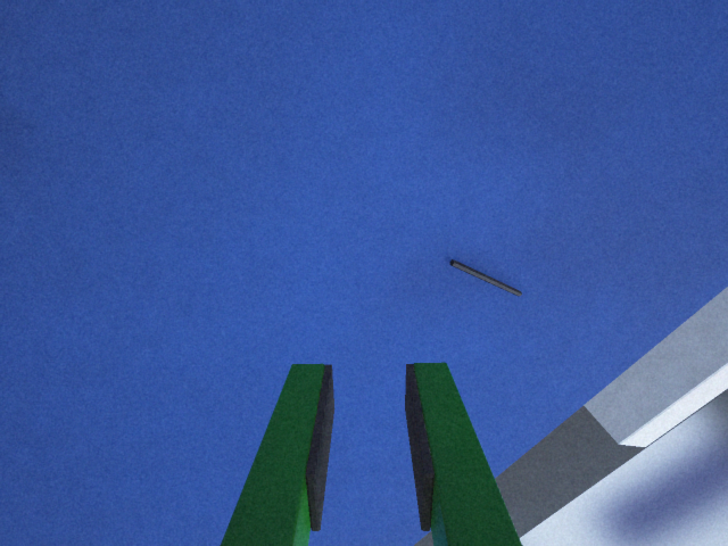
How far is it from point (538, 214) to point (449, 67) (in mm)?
87

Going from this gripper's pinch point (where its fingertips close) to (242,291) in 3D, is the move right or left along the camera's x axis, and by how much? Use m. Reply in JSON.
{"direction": "left", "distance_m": 0.051}

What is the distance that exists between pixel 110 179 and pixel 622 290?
28.3 cm

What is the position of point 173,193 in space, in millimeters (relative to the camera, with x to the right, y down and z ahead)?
(-61, -25, 118)

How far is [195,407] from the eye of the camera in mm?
180

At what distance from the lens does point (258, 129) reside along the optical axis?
115mm

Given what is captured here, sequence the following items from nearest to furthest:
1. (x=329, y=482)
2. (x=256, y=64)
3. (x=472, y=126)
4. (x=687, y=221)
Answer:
(x=256, y=64), (x=472, y=126), (x=687, y=221), (x=329, y=482)

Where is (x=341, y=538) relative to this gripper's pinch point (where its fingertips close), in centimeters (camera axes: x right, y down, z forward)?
(-2.3, 22.2, 25.0)

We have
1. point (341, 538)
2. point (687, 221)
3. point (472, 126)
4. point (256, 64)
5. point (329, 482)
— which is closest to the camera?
point (256, 64)

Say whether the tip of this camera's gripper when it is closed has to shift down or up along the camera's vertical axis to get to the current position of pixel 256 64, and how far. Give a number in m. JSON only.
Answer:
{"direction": "up", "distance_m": 0.090}

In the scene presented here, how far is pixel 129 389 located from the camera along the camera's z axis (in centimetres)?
16.0

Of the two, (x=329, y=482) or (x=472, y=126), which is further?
(x=329, y=482)

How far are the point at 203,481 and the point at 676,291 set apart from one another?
0.35 meters

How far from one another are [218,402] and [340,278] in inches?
3.57

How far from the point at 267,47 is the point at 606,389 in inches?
56.47

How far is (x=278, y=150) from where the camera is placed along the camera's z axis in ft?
0.40

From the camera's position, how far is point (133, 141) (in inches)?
4.18

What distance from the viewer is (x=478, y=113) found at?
0.14 m

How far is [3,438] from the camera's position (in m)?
0.15

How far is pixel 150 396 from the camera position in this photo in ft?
0.55

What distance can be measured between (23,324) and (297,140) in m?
0.12

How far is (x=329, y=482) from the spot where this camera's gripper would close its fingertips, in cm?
21.6

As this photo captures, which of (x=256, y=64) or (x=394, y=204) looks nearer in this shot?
(x=256, y=64)

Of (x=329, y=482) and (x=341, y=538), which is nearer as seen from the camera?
(x=329, y=482)

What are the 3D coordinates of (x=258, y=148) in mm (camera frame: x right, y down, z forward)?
(-34, -40, 118)

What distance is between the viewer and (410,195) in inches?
5.76

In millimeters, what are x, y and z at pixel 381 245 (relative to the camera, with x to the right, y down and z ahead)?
(8, -12, 157)
